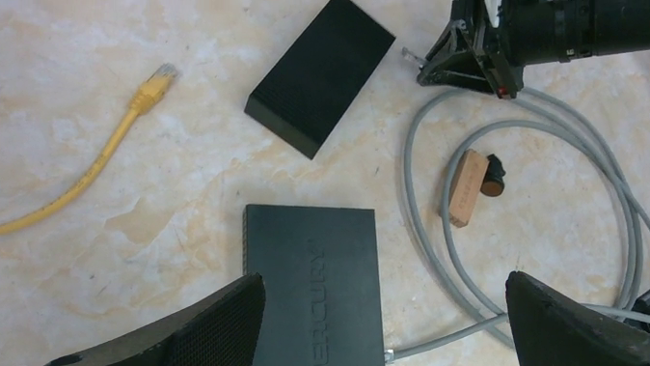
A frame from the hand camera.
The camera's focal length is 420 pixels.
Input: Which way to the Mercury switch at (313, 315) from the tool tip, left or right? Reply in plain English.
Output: For the Mercury switch at (313, 315), it's left.
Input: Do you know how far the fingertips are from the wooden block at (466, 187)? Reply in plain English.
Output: My estimate: 26 cm.
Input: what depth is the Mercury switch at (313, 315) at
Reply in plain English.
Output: 30 cm, roughly.
